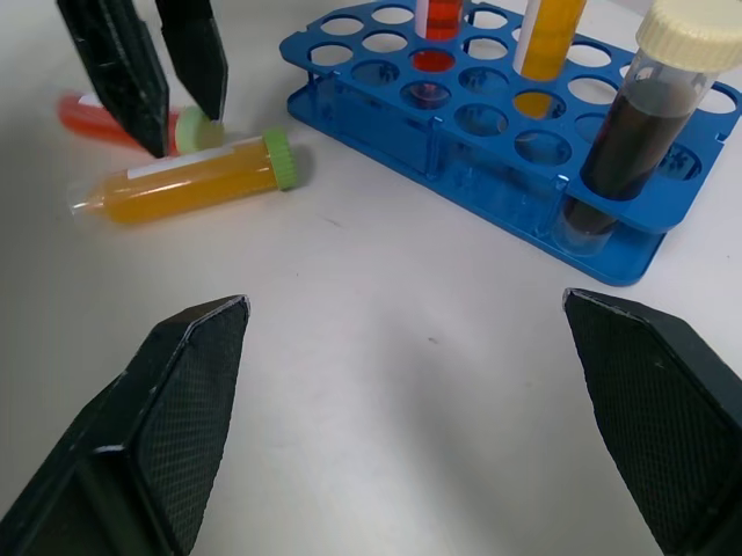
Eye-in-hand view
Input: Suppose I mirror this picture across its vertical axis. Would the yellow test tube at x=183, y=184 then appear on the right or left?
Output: right
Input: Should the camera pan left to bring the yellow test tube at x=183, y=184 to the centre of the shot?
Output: yes
